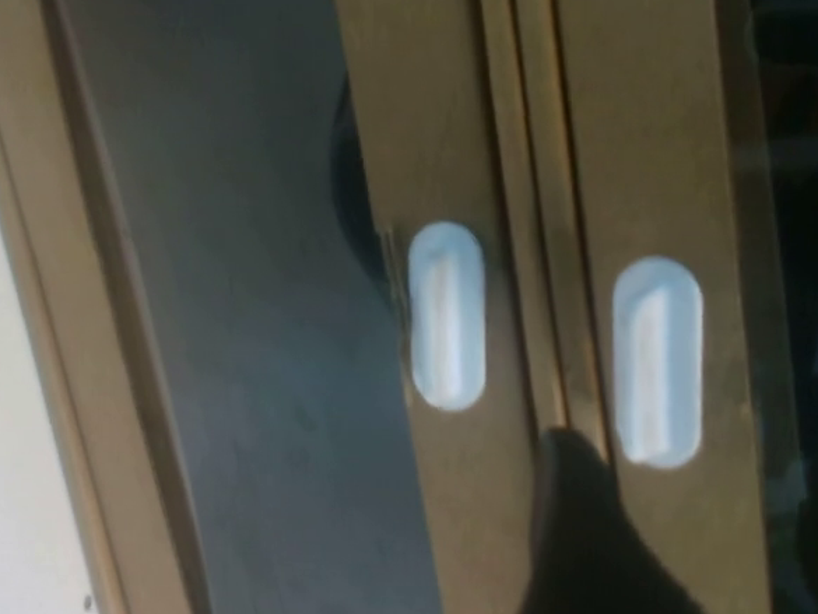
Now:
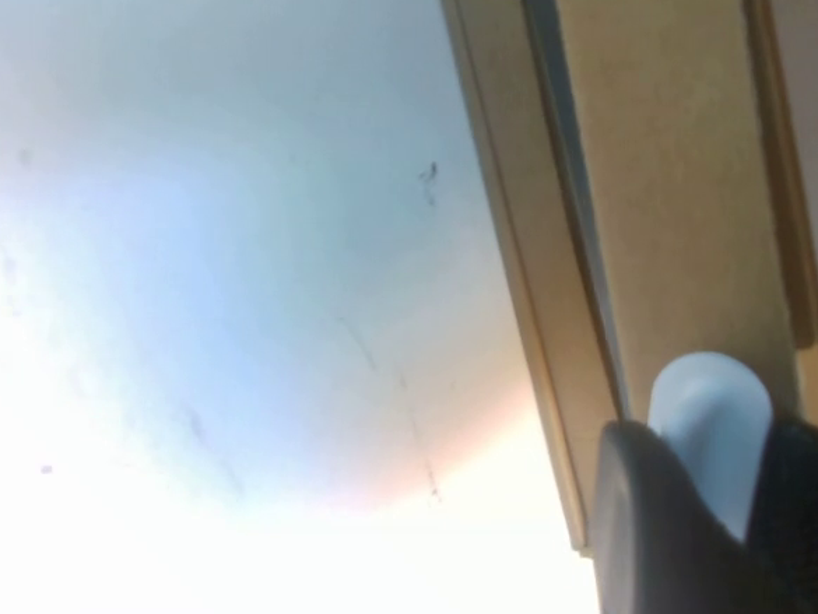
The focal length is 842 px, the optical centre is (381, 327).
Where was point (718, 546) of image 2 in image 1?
on the gripper
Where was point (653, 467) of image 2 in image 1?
on the gripper
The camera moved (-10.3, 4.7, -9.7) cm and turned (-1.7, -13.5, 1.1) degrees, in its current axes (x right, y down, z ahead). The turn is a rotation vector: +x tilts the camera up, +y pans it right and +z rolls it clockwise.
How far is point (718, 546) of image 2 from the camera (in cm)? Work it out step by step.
In image 1: it moves with the camera, so can't triangulate
Depth by eye ≈ 8.2 cm
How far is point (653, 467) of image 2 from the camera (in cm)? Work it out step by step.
In image 1: it moves with the camera, so can't triangulate
Depth by eye ≈ 9.9 cm
